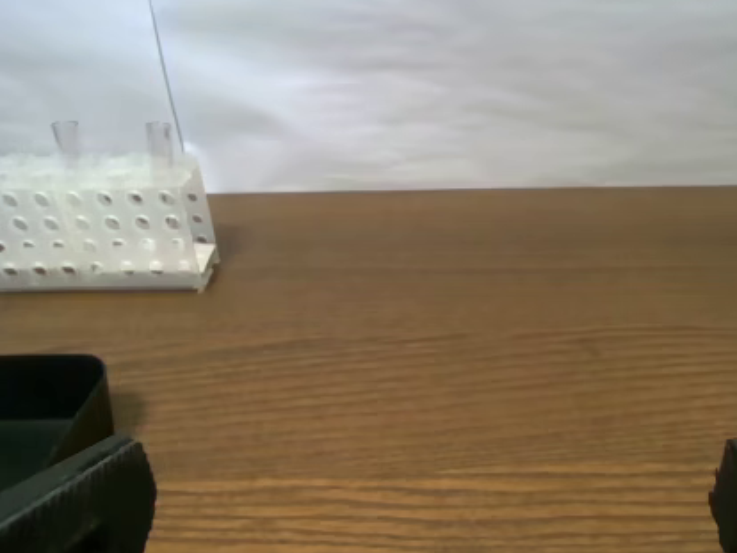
In this picture, the white perforated plastic test-tube rack at pixel (91, 224) is left of the gripper or right?
Options: left | right
left
Report the distance the white perforated plastic test-tube rack at pixel (91, 224) lies ahead of the fingertips along the gripper's heading.
Options: 17.2 centimetres | 32.7 centimetres
32.7 centimetres
